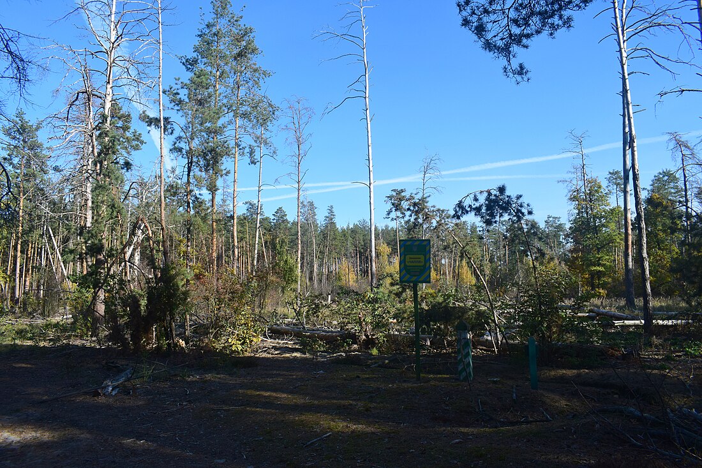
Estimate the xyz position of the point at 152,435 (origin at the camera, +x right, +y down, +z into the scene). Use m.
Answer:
(-2.76, 2.80, 6.17)

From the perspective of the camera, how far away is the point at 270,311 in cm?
1792

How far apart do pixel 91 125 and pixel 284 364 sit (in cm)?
1261

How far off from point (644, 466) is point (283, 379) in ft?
23.5

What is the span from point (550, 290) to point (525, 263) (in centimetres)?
267

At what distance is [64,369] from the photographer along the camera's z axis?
10641 millimetres

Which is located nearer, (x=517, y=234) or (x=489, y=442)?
(x=489, y=442)

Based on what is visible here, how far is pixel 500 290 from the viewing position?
11305mm

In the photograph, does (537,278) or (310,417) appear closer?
(310,417)

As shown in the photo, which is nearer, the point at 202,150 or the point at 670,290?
the point at 670,290

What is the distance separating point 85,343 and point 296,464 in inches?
498

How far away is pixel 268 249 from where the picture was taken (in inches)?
2454

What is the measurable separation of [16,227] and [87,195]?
439 inches

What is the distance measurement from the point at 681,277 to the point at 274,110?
86.2ft

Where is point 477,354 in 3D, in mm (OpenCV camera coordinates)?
(3120, 2986, 10961)

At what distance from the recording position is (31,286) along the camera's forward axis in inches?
1586

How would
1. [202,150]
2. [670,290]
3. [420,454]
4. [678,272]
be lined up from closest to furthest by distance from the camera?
[420,454] → [678,272] → [670,290] → [202,150]

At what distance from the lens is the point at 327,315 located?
14672 mm

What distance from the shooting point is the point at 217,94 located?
2742 cm

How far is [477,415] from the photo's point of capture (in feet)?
20.5

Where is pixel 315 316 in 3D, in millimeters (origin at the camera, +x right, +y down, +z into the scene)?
(-1176, 2732, 14695)

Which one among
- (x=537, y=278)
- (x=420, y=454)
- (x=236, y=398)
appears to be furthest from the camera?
(x=537, y=278)

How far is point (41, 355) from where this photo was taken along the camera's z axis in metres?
12.8
